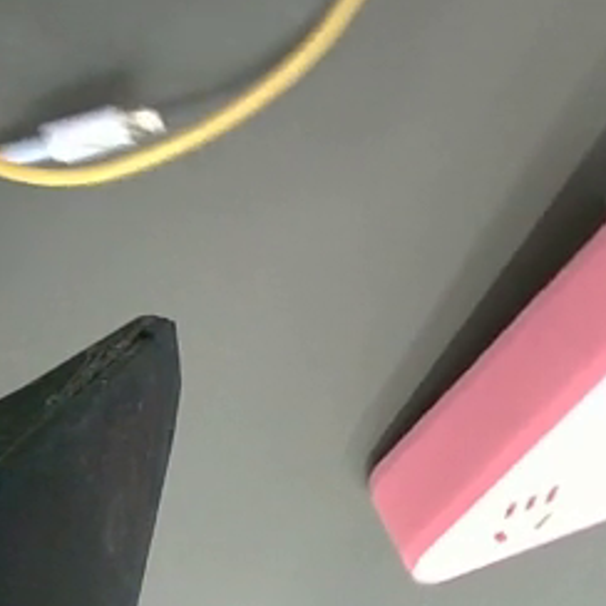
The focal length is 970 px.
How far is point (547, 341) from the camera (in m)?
0.242
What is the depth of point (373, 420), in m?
0.268
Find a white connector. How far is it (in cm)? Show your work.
Location: (78, 137)
Edge pixels: (6, 158), (159, 116)
Size in pixels = sqrt((159 - 6)^2 + (158 - 116)^2) = 159 px
True size: about 3.0 cm
Distance from the camera = focal length * true size / size in pixels = 970 * 3.0 / 159 = 18.3 cm
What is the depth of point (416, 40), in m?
0.213
